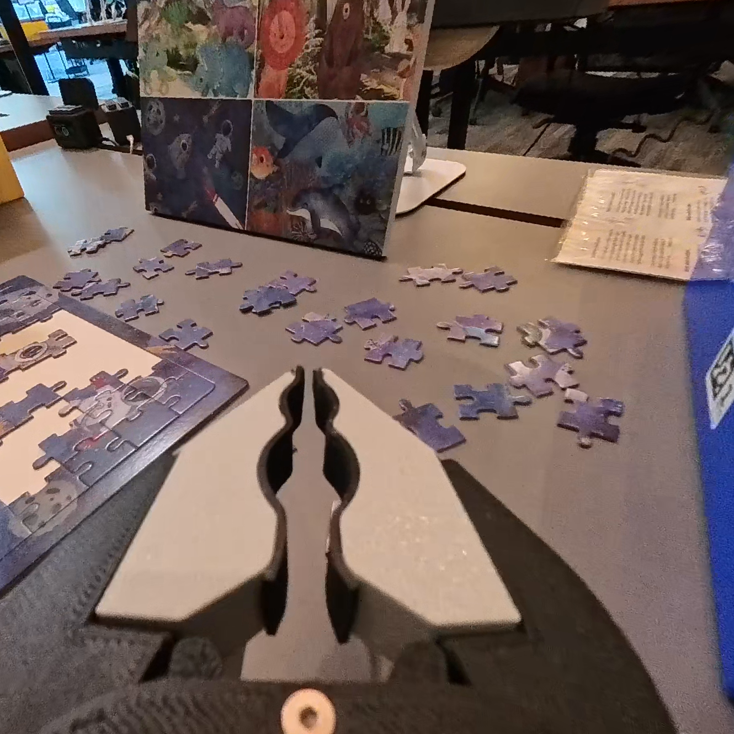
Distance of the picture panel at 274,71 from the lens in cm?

Approximately 39.9 cm

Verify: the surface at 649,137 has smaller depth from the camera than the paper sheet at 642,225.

No

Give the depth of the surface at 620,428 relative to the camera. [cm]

Approximately 25.0 cm

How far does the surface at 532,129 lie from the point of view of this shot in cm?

Approximately 325.7 cm

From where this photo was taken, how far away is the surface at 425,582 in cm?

Approximately 6.8 cm

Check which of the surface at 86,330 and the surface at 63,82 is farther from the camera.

The surface at 63,82

